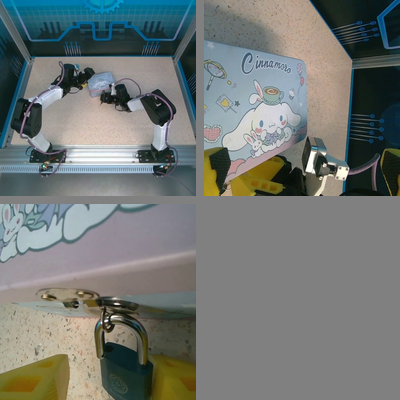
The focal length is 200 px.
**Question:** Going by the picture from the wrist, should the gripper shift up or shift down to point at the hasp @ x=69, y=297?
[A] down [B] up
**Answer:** B

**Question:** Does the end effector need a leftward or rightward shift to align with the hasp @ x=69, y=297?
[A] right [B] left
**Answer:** B

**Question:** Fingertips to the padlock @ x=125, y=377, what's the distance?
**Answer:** 1.4 cm

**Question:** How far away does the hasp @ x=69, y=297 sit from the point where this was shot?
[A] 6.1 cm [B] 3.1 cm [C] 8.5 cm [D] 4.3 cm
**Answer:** A

